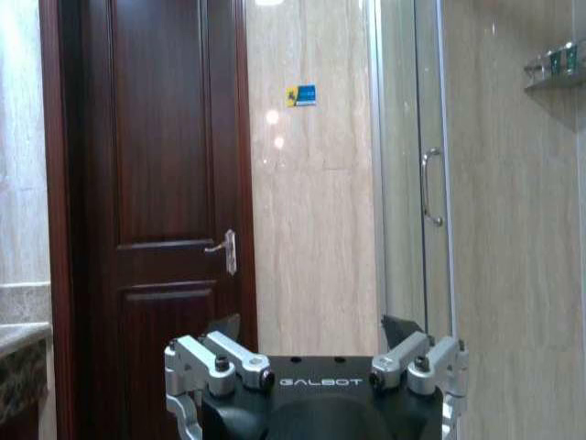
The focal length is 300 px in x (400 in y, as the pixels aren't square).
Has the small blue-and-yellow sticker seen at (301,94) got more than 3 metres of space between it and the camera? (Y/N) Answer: N.
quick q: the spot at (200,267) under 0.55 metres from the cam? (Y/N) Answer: N.
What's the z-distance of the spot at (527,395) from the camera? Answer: 1.24 metres.
